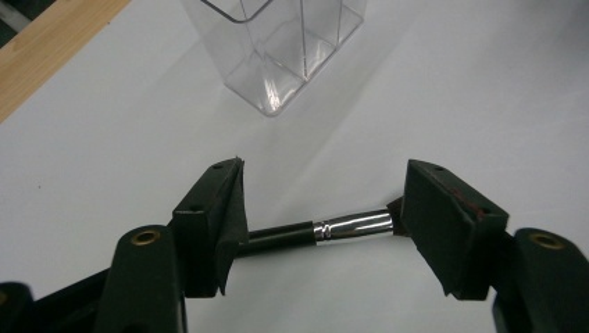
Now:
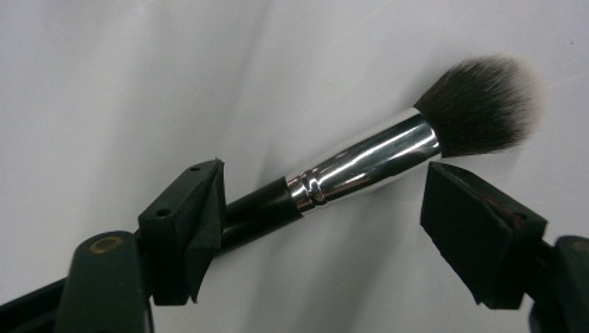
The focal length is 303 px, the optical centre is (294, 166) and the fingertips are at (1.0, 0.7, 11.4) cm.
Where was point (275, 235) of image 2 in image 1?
[296, 256]
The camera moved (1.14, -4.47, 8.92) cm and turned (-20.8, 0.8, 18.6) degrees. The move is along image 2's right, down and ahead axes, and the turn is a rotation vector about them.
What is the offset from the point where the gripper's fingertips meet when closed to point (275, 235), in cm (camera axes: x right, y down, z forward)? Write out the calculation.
Match in image 1: (296, 256)
Lens distortion: small
Corrected for the turn = (296, 256) rotated by (20.8, -0.8, -18.6) degrees = (302, 141)
Parallax in y = 141 - 235 = -94 px
Pixels from centre = 141 - 166 = -25 px
Depth = (focal length * move down - pixels from centre * move ahead) / parallax = (303 * (-4.47) - (-25) * 8.92) / (-94) = (-1354.41 - (-223)) / (-94) = -1131.41 / (-94) = 12.0 cm
Right of the camera = (x - centre x) * depth / focal length = (275 - 294) * 12.0 / 303 = -0.8 cm
Down from the camera = (y - centre y) * depth / focal length = (235 - 166) * 12.0 / 303 = 2.7 cm
From the fingertips = (right, down, depth) - fingertips = (-0.8, 2.7, 12.0) - (1.0, 0.7, 11.4) = (-1.8, 2.0, 0.6) cm
Between the fingers? no
